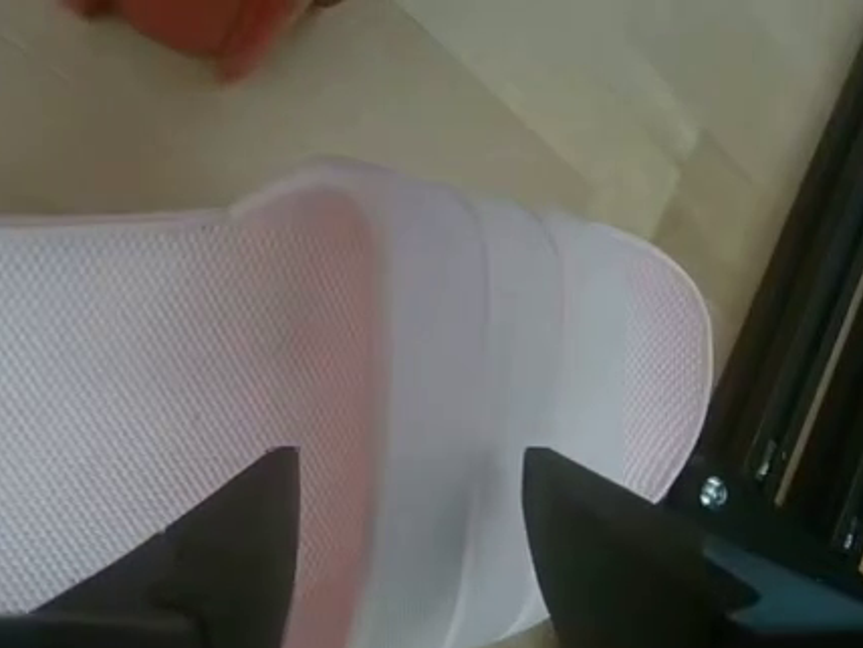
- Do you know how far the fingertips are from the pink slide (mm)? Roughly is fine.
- 86 mm
